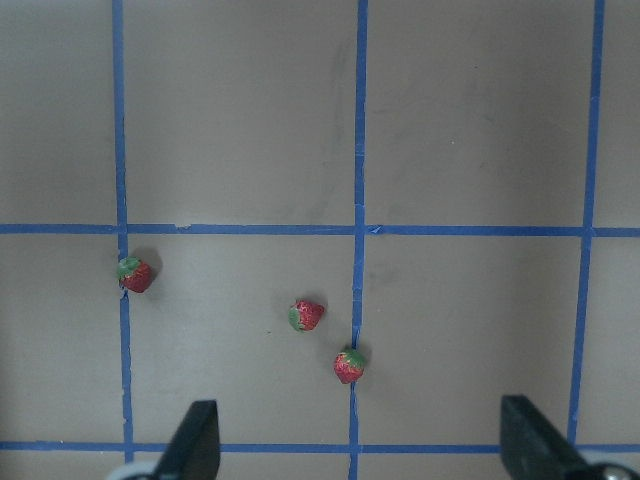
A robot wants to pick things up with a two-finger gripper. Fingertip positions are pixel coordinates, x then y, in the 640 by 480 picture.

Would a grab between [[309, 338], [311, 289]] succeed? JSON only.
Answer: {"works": true}

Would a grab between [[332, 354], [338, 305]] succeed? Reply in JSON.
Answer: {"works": false, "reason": "misses"}

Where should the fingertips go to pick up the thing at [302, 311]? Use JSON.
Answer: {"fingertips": [[306, 290], [307, 336]]}

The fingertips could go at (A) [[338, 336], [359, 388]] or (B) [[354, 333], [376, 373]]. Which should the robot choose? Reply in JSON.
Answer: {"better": "A", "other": "slips"}

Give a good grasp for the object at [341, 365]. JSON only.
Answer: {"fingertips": [[323, 366], [373, 357]]}

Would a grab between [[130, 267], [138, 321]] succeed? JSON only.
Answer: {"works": false, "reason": "finger_hits_object"}

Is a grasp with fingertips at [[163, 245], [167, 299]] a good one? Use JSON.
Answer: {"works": false, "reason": "misses"}

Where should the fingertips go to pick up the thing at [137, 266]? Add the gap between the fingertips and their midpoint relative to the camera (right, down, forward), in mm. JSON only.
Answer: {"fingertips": [[114, 274], [161, 272]], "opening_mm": 48, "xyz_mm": [-187, 33, 474]}

